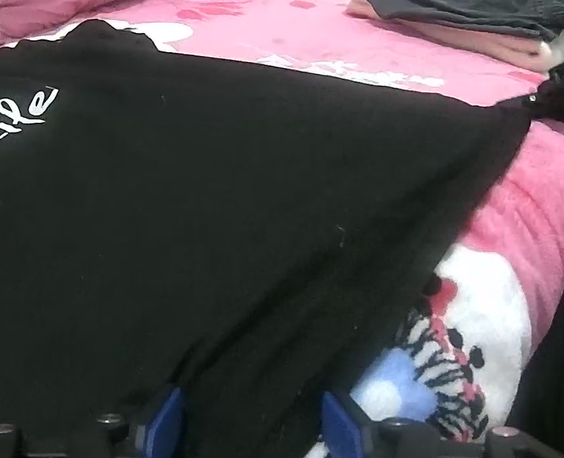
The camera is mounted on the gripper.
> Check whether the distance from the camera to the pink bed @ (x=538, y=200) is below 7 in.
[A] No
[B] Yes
A
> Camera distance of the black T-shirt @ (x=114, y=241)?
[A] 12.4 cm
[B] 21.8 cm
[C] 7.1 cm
B
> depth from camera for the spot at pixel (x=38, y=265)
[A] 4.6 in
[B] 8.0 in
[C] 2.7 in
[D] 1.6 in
B
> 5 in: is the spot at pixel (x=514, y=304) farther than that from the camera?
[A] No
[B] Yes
B
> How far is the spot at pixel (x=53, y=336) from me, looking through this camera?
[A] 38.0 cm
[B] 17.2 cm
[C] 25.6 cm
B
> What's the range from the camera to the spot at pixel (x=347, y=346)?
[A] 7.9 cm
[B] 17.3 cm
B
